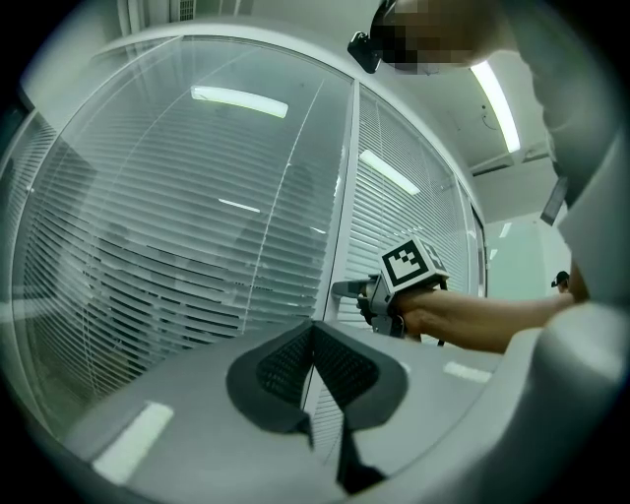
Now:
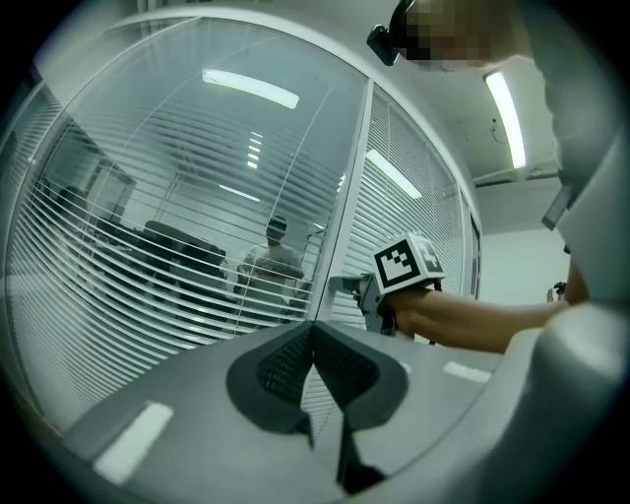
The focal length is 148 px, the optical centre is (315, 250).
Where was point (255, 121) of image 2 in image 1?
[247, 133]
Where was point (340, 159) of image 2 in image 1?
[334, 163]
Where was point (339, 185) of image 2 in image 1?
[334, 189]
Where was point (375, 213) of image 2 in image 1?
[374, 213]
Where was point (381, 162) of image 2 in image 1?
[375, 162]
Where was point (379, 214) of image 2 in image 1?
[378, 213]
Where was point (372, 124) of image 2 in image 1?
[362, 125]
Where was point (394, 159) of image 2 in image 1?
[388, 158]
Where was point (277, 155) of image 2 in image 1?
[271, 164]
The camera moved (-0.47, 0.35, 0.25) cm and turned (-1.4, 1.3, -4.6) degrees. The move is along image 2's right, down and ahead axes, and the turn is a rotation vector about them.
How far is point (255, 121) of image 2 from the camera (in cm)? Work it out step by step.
Same point in image 1: (247, 133)
Lens distortion: too large to triangulate
Depth by eye ≈ 30.1 cm
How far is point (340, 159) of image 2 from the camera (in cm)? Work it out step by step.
Same point in image 1: (334, 163)
Lens distortion: too large to triangulate
Depth by eye ≈ 40.9 cm
